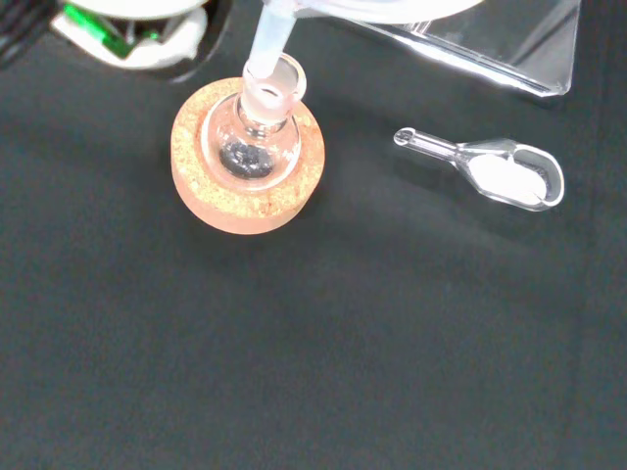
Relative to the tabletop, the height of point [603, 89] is 0 centimeters.
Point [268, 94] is 8 centimeters above the tabletop.
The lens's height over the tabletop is 31 centimeters.
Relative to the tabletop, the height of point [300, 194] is 3 centimeters.
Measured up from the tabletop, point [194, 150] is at 3 centimeters.
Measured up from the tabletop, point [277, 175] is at 3 centimeters.
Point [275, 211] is 3 centimeters above the tabletop.
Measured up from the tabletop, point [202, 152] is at 3 centimeters.
